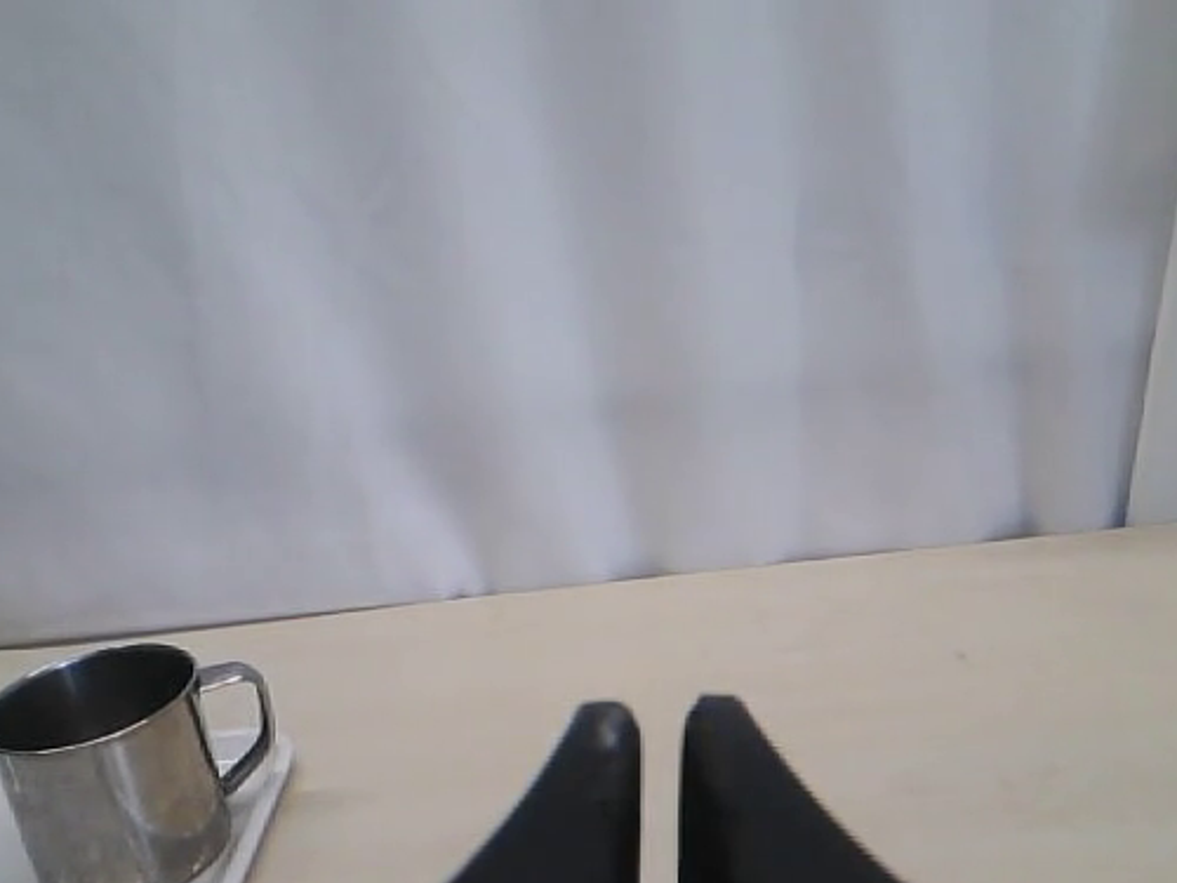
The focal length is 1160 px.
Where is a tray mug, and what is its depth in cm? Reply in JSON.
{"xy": [107, 792], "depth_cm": 44.6}
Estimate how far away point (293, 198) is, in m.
0.62
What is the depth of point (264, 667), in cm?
65.6
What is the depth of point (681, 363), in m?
0.67
